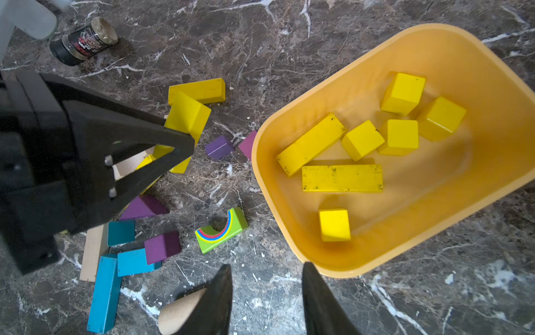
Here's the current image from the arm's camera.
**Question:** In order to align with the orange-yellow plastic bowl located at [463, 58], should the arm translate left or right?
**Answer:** Right!

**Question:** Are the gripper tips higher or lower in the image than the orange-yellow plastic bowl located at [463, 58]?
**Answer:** Lower

